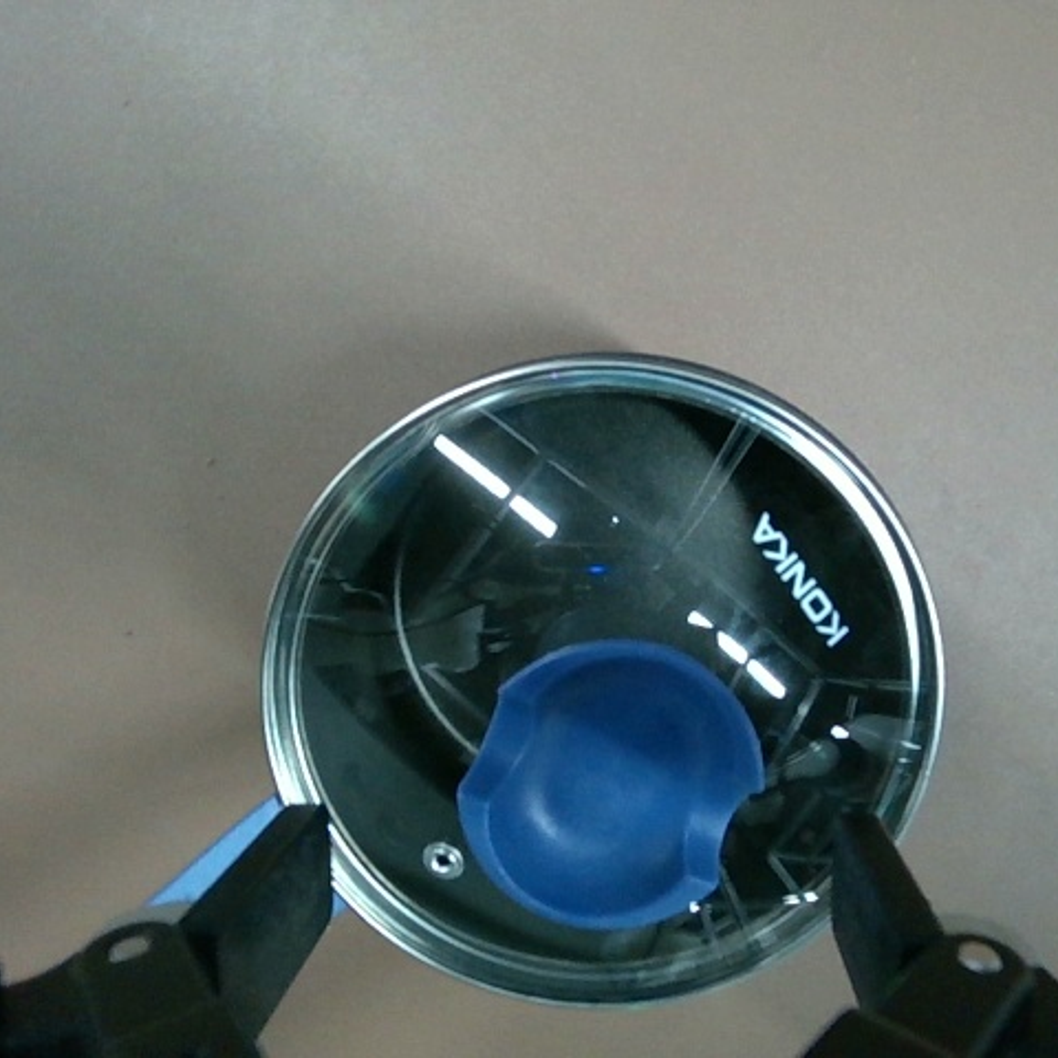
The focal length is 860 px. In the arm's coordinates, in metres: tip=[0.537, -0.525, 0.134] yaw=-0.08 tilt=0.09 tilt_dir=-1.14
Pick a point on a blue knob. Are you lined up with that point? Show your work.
Blue knob: pixel (613, 772)
Spot straight below the gripper: (584, 836)
Gap right in the image ≈ 0.006 m
Gap up in the image ≈ 0.013 m
Image right, in the arm's axes = (cos(yaw), sin(yaw)) = (cos(-0.08), sin(-0.08)) = (0.997, -0.080)
Image up, in the arm's axes = (-sin(yaw), cos(yaw)) = (0.080, 0.997)
Move = gap right × image right + gap up × image up = 0.006 × (0.997, -0.080) + 0.013 × (0.080, 0.997) = (0.007, 0.012) m
New position = tip + move = (0.537, -0.525) + (0.007, 0.012) = (0.544, -0.513) m
Distance to move = √(0.007² + 0.012²) = 0.014 m
Lined up (within 0.02 m)? 0.014 < 0.02, so yes
